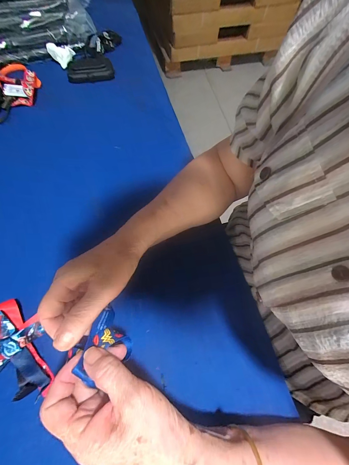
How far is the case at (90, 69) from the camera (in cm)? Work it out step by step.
Opposite edges: (66, 73), (113, 66)
Actual size ≈ 11.7 cm
Size in pixels = √((113 − 66)² + (73 − 66)²) = 48 px
Focal length ≈ 220 px
Distance from the camera = focal length × actual size / size in pixels = 220 × 11.7 / 48 = 53.6 cm
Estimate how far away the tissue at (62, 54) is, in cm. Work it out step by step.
Opposite edges: (46, 44), (67, 66)
Actual size ≈ 7.9 cm
Size in pixels = √((67 − 46)² + (66 − 44)²) = 30 px
Distance from the camera = focal length × actual size / size in pixels = 220 × 7.9 / 30 = 57.9 cm
